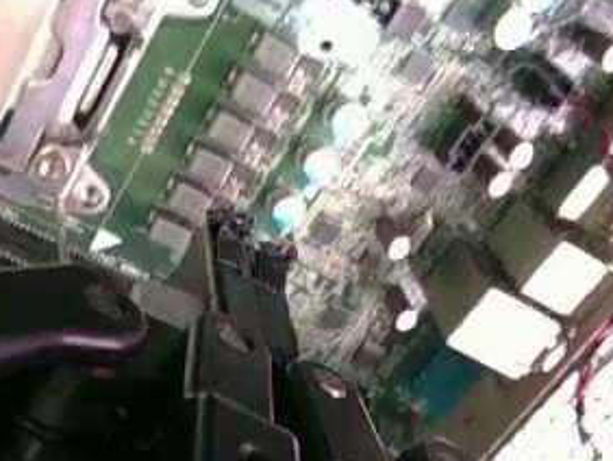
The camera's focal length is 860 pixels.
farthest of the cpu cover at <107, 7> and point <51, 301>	cpu cover at <107, 7>
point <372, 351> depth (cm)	24.9
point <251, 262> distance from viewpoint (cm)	15.9
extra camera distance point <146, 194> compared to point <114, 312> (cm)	10.6
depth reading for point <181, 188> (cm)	21.3
